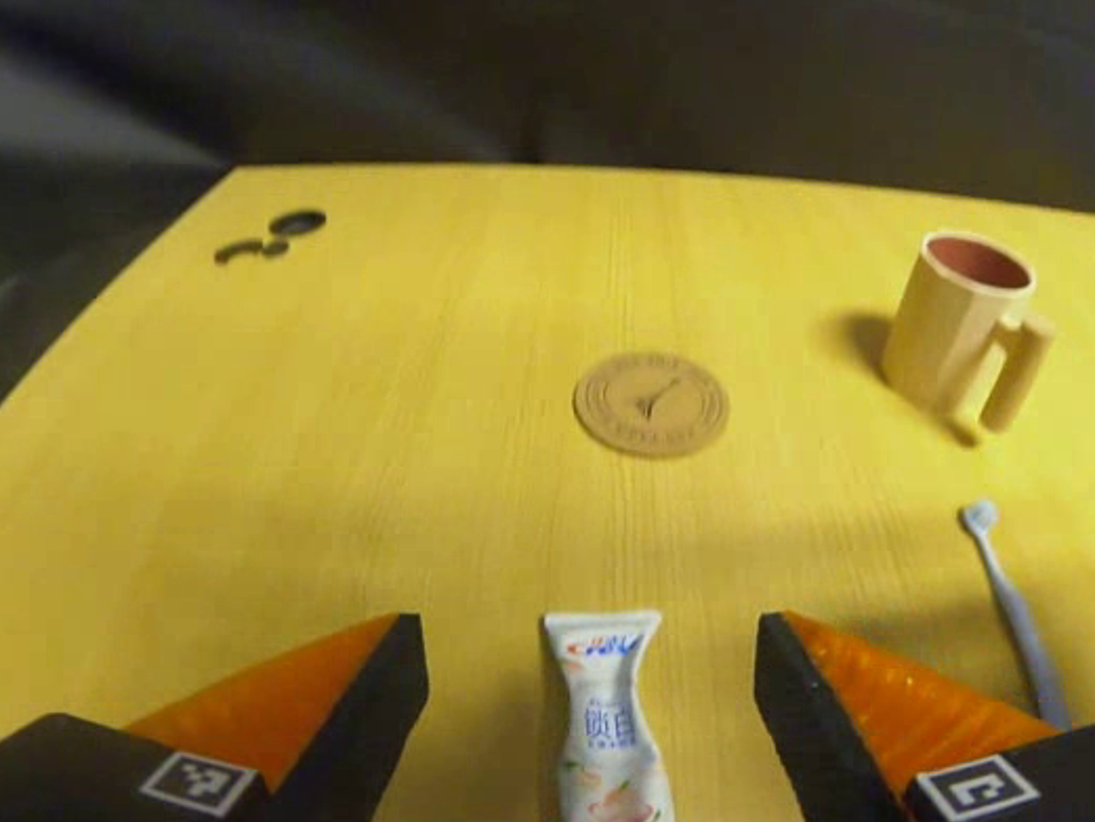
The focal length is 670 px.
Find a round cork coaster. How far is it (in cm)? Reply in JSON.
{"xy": [648, 404], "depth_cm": 40.0}
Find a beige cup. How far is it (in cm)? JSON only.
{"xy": [965, 305], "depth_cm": 33.7}
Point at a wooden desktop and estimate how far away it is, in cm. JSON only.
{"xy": [310, 461], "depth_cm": 34.4}
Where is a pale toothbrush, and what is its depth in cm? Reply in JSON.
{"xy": [1011, 612], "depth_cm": 25.6}
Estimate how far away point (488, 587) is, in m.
0.289
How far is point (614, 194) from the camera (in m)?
0.640
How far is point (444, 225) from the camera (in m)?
0.578
